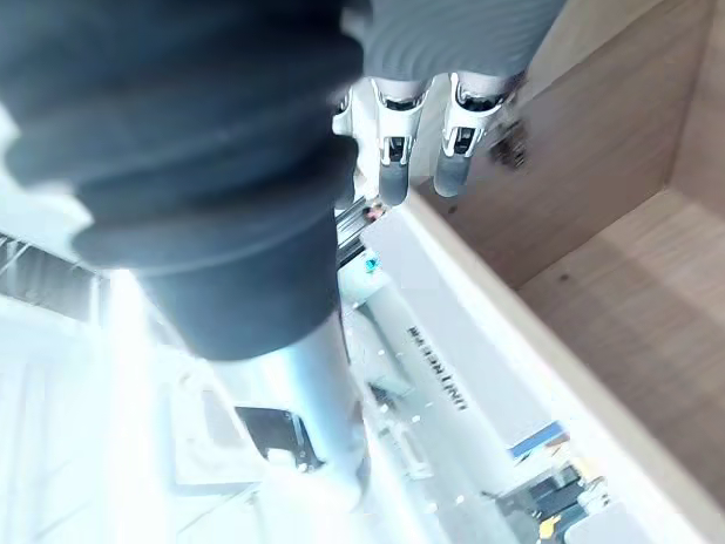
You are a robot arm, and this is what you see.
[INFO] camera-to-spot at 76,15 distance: 1.5 inches
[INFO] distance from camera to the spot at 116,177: 2.0 inches
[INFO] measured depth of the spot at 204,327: 3.1 inches
